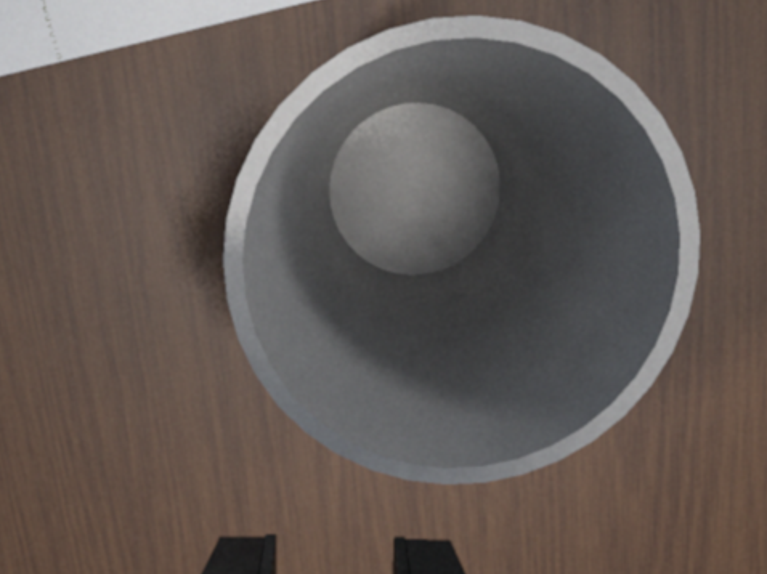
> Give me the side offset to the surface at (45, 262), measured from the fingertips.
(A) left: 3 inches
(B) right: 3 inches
(A)
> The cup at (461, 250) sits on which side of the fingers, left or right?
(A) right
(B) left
(A)
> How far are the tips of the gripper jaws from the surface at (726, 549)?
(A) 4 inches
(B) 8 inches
(B)
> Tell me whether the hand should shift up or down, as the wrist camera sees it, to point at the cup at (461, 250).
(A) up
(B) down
(A)
